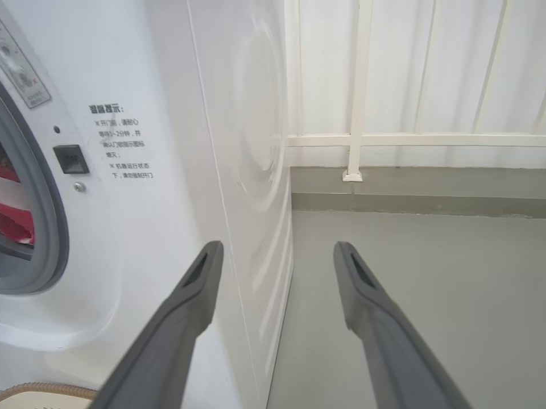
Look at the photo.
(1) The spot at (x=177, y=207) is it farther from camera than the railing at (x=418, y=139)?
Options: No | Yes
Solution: No
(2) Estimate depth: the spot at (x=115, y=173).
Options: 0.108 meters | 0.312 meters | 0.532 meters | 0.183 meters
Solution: 0.183 meters
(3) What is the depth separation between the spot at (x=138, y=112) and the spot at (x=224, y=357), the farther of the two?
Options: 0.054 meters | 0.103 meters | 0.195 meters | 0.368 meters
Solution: 0.103 meters
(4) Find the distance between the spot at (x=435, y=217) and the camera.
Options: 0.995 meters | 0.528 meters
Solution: 0.995 meters
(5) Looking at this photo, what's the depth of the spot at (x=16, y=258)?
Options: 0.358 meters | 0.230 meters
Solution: 0.358 meters
